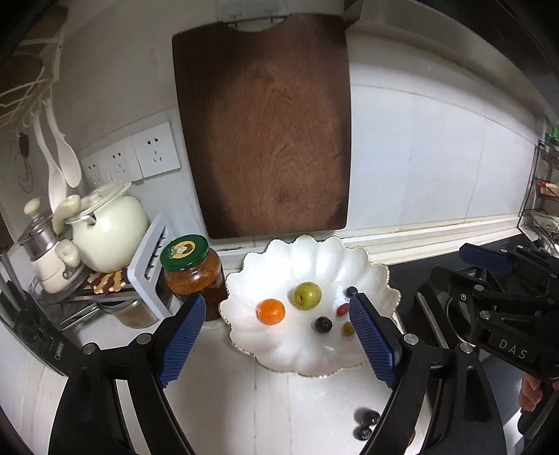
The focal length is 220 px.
When you look at this photo, can you tell me which of the two, pixel [198, 321] or the orange fruit located at [271, 312], is positioned farther away from the camera that took it? -> The orange fruit located at [271, 312].
How much distance separates the camera from the green fruit located at [306, 295], in cm? No need to be exact. -> 34 cm.
What is the depth value of the white scalloped bowl located at [370, 280], in cm? No need to be exact. -> 36 cm.
The cream pot located at [108, 235] is less than 14 cm from camera, true? Reply YES or NO. -> NO.
What depth does the camera see the wooden cutting board located at [266, 133] at, in cm? No need to be exact. -> 30 cm.
how far away is the dark grape located at [322, 324] from the camera in this shot
Measure in cm. No need to be exact. -> 31 cm.
Tell me the distance from the viewpoint to the grey rack located at [149, 273]. Measure in cm. No need to be exact. -> 30 cm.
how far away is the green-lidded jar located at [192, 270] from the camera in this shot
Measure in cm. No need to be exact. -> 30 cm.
